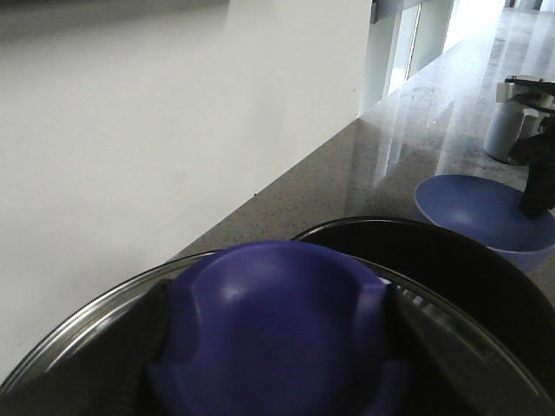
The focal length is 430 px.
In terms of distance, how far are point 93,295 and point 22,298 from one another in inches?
2.79

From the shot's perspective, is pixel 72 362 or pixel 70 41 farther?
pixel 70 41

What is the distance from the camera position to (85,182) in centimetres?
35.6

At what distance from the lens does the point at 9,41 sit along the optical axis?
0.906 ft

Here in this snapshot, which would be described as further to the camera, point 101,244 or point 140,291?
point 101,244

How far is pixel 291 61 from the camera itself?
1.863 feet

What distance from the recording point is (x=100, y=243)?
0.39m

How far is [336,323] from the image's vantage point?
98 millimetres

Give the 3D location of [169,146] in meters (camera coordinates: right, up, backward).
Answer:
(-0.107, 0.043, -0.424)

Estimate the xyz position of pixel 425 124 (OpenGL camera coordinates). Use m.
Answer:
(0.286, 0.128, -0.832)

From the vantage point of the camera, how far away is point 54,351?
0.08 metres

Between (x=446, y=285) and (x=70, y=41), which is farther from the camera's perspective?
(x=446, y=285)

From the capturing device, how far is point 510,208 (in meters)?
0.52

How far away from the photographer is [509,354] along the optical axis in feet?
0.62

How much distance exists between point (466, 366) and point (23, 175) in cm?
32.1

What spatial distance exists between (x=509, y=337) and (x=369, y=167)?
42.7cm

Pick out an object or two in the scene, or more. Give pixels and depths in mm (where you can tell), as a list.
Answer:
- glass lid [78, 334]
- blue lid knob [273, 334]: 96 mm

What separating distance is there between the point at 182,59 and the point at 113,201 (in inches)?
5.77
